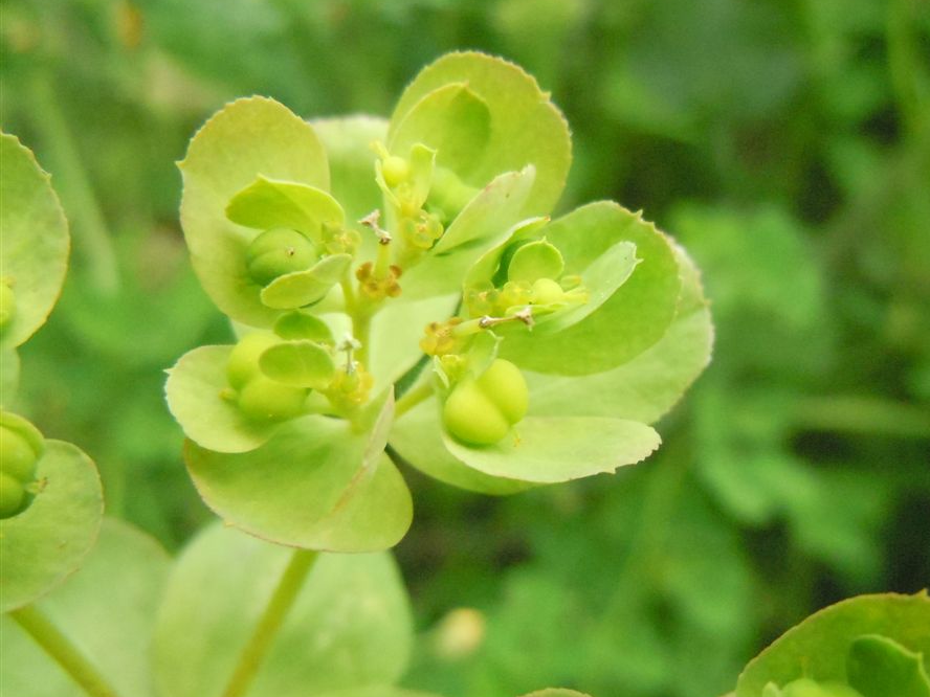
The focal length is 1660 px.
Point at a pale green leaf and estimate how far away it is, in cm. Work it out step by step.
Position in the image: (305, 644)
Endpoints: (152, 639), (407, 611)
Size in pixels = sqrt((407 - 152)^2 + (639 - 611)^2) = 257 px
Physical size: about 1.2 cm
Depth = focal length * physical size / size in pixels = 1660 * 1.2 / 257 = 7.8 cm
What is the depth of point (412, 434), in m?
0.061
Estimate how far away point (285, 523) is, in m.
0.056
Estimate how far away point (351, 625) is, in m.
0.077
